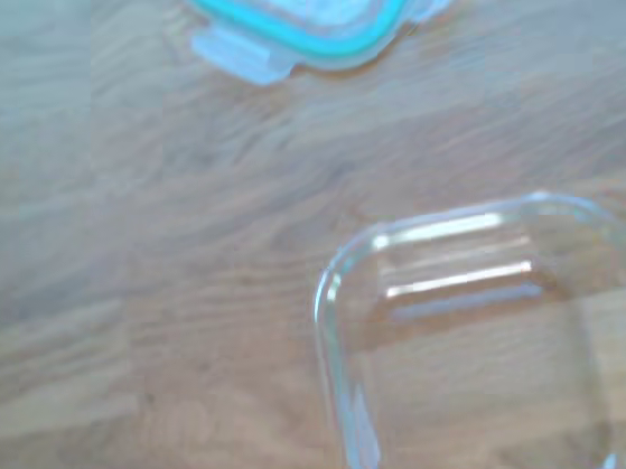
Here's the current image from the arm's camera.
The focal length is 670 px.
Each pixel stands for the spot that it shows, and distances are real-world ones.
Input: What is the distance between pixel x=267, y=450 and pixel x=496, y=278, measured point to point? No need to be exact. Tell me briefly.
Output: About 13 centimeters, straight-line.
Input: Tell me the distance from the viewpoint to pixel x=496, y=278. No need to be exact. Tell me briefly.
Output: It's roughly 31 centimeters from the lens.
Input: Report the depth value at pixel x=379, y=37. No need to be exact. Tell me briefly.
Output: Maybe 34 centimeters.
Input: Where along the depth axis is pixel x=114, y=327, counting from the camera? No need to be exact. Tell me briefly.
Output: Maybe 33 centimeters.
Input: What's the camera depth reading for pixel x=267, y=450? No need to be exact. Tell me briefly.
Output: 31 centimeters from the camera.
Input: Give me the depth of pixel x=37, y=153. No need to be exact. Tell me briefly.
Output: I'd estimate 35 centimeters.
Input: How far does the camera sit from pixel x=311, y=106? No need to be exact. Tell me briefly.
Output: It's 34 centimeters away.
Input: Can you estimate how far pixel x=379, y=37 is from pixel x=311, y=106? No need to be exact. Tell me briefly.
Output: Best guess: 5 centimeters.
